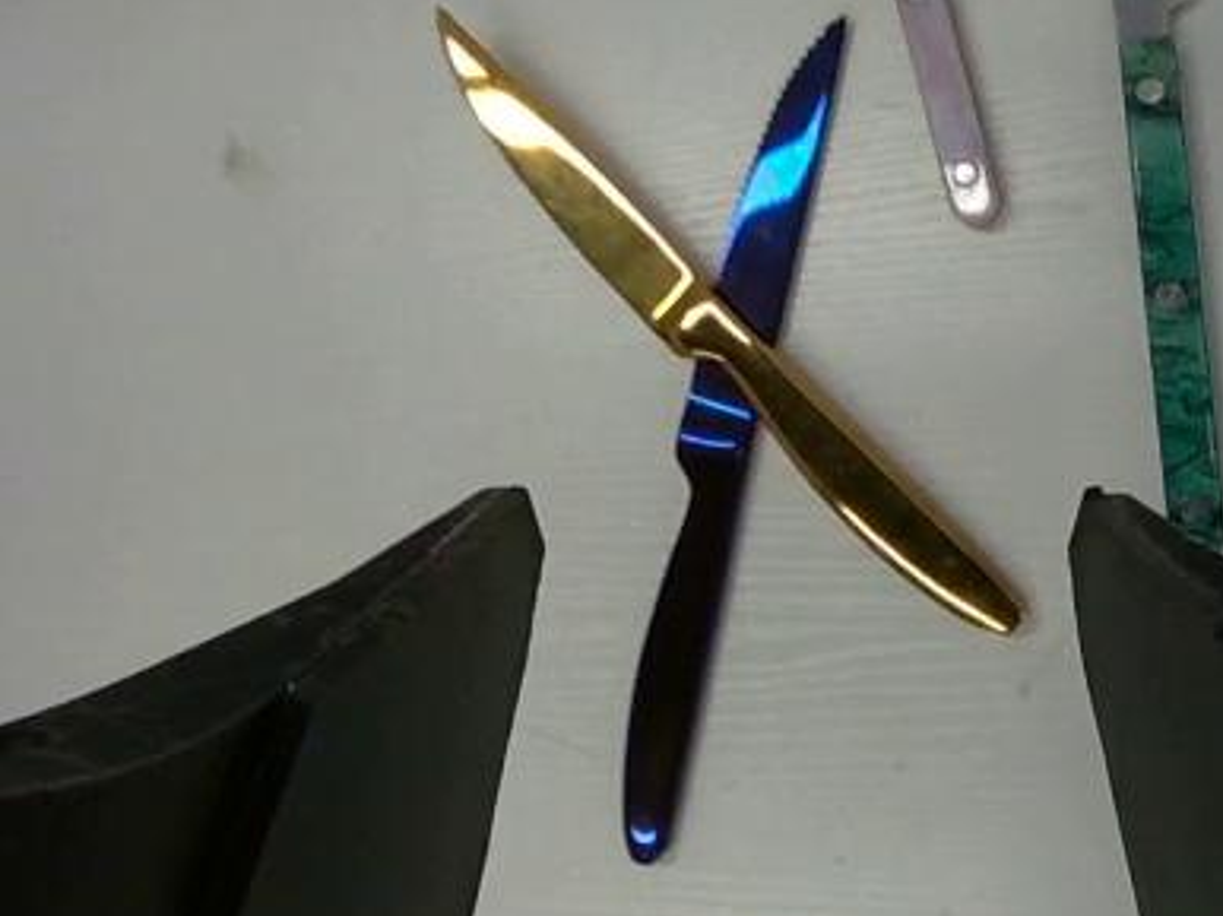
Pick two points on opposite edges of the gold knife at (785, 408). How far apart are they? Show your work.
Real size ≈ 20.8 cm
Endpoints: (450, 70), (1008, 633)
Size in the image = √((1008 − 450)² + (633 − 70)²) = 793 px
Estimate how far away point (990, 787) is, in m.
0.285
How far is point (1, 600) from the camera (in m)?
0.397
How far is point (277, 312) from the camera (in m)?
0.364
